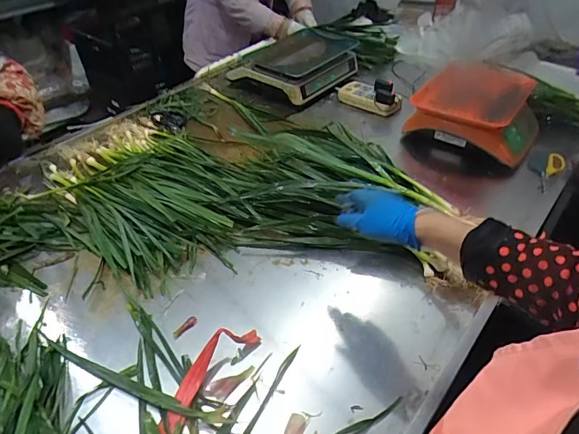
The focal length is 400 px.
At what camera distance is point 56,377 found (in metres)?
0.614

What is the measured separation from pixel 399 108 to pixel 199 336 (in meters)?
0.882

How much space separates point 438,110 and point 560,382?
2.913ft

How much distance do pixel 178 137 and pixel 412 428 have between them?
33.89 inches

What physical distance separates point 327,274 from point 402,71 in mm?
947

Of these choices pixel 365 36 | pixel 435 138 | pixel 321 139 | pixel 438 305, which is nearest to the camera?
pixel 438 305

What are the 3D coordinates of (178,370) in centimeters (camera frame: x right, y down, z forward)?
(-17.3, 23.7, 62.6)

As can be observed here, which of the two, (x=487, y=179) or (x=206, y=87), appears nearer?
(x=487, y=179)

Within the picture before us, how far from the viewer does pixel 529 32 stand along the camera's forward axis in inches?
63.40

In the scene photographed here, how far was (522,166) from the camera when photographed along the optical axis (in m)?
1.006

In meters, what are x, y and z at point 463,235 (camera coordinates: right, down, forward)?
(0.215, 0.023, 0.498)

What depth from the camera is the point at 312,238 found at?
808mm

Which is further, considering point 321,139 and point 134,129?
point 134,129

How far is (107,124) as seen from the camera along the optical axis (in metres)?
1.135

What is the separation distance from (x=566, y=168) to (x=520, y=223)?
0.802 feet

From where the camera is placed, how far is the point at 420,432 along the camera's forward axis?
0.533m

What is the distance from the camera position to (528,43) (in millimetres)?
1594

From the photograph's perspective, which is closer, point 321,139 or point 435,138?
point 321,139

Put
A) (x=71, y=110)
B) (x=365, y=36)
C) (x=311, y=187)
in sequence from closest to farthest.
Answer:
1. (x=311, y=187)
2. (x=365, y=36)
3. (x=71, y=110)

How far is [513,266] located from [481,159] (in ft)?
2.094

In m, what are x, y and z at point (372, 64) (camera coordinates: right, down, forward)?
(0.278, -0.510, 1.349)

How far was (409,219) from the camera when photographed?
52.3cm

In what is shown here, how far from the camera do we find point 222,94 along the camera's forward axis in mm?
1278
